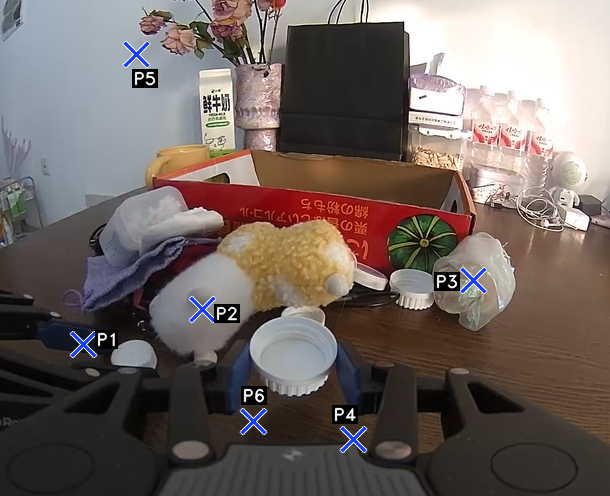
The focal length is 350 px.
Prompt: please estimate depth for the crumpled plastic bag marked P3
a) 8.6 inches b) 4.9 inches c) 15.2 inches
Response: a) 8.6 inches

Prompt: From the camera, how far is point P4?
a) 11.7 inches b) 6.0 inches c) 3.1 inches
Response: b) 6.0 inches

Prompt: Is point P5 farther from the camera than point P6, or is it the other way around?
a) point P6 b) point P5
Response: b) point P5

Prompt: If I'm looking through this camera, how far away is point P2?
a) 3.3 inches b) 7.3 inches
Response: b) 7.3 inches

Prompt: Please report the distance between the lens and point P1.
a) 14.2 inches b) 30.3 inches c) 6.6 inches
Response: c) 6.6 inches

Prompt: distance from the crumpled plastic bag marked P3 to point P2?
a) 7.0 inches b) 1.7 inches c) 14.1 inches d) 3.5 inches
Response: a) 7.0 inches

